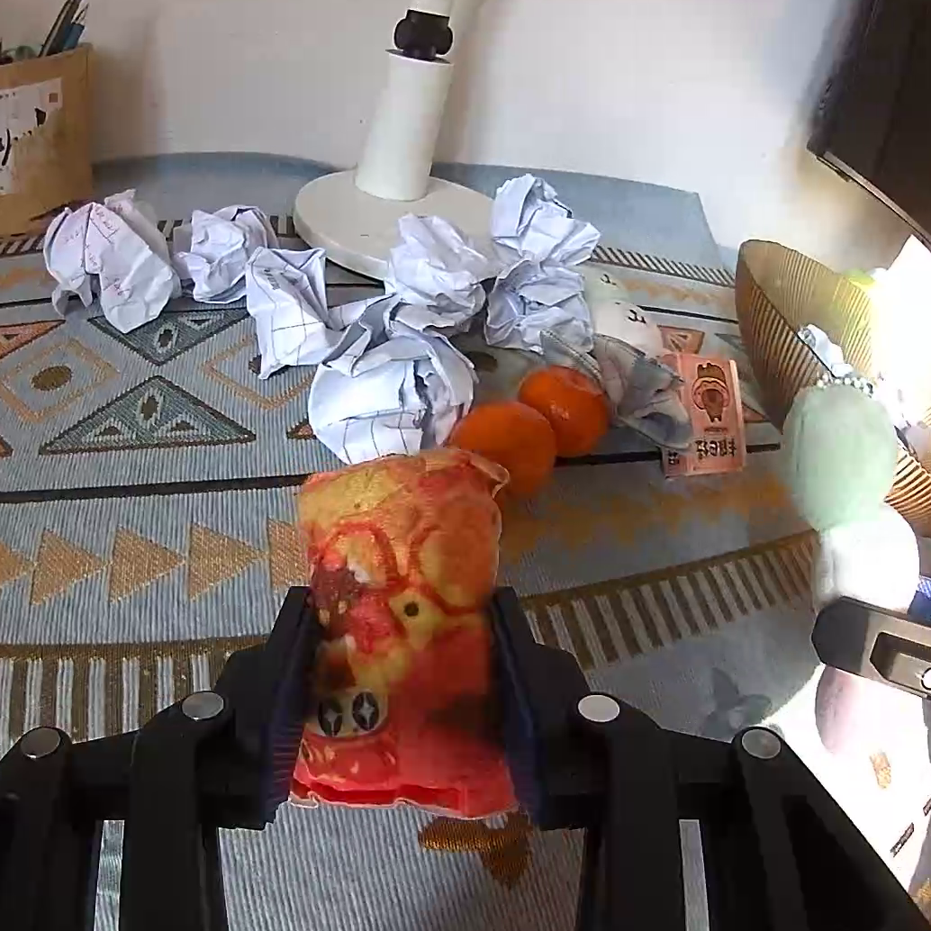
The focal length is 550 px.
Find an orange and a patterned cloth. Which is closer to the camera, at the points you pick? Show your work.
Orange: at (565, 397), depth ≈ 21.1 cm
Patterned cloth: at (15, 514), depth ≈ 16.2 cm
Comparison: 16.2 < 21.1
Answer: patterned cloth
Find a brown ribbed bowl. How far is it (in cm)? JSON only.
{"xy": [810, 295], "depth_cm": 34.0}
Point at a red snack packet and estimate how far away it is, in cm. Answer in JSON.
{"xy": [401, 535], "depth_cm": 11.2}
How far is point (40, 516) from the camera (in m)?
0.17
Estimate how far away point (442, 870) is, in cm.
11.9
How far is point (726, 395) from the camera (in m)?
0.23
